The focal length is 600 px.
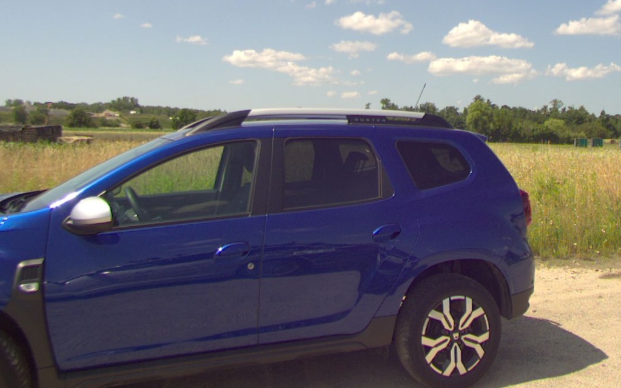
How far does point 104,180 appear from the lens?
323 cm

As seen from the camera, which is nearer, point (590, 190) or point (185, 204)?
point (185, 204)

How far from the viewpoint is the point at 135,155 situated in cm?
334

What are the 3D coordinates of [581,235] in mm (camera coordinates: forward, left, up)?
(8092, -3738, -553)

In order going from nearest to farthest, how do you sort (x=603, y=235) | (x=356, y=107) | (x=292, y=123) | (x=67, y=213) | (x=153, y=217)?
(x=67, y=213) → (x=292, y=123) → (x=356, y=107) → (x=153, y=217) → (x=603, y=235)

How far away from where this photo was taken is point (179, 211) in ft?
14.9

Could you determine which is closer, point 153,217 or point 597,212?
point 153,217

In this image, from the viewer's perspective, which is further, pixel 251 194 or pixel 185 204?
pixel 185 204

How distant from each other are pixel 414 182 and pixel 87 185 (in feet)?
6.02

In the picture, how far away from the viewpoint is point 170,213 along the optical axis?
4.74 m

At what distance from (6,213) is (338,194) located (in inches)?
96.3

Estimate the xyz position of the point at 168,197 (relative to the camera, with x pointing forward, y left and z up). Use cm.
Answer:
(463, 105, -2)

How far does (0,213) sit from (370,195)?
6.36ft

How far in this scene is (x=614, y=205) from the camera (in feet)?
27.9

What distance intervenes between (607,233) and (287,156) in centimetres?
655

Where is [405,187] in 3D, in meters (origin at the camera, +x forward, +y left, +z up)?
(3.64, -0.58, 0.04)

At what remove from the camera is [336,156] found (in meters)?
4.91

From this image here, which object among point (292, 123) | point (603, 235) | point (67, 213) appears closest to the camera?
point (67, 213)

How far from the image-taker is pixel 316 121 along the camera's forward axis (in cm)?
373

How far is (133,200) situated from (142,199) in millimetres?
58

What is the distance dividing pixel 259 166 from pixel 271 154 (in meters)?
0.11

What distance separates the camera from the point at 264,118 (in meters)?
3.88

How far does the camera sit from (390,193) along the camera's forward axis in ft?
11.8
